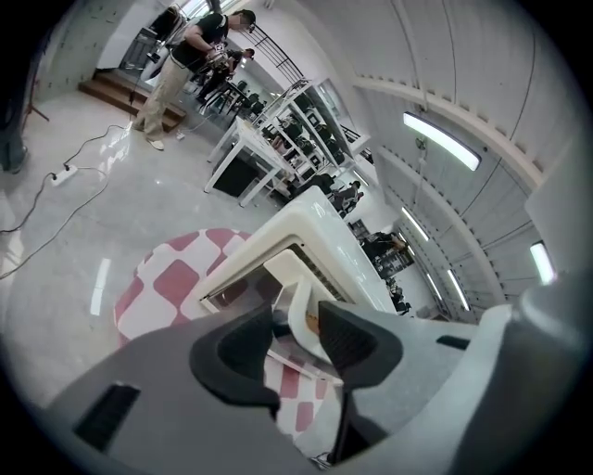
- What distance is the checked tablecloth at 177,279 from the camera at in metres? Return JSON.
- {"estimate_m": 0.21}
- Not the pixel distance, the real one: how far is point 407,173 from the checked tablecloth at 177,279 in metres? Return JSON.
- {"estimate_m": 3.95}
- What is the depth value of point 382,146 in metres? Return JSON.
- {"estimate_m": 2.92}
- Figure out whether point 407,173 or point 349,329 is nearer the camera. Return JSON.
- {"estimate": "point 349,329"}
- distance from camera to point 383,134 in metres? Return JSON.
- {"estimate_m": 2.54}
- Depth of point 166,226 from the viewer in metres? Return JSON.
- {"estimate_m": 0.82}
